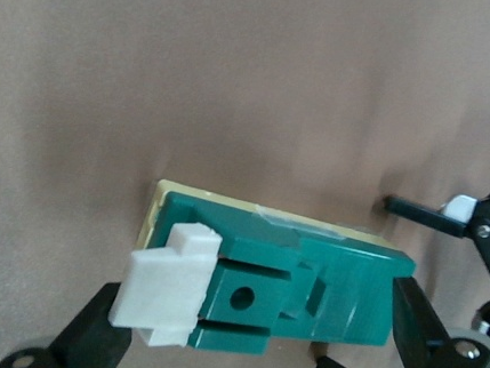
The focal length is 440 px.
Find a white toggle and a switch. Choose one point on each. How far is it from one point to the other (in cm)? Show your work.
White toggle: pixel (166, 285), depth ~ 14.0 cm
Switch: pixel (300, 289), depth ~ 18.0 cm
Difference in the image plane ~ 4.7 cm
Depth difference = 18.0 - 14.0 = 4.0 cm
Distance = sqrt(difference in the image plane**2 + depth difference**2) = sqrt(4.7**2 + 4.0**2) = 6.2 cm
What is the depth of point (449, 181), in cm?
24.5
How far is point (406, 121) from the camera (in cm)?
22.5
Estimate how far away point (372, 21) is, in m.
0.205
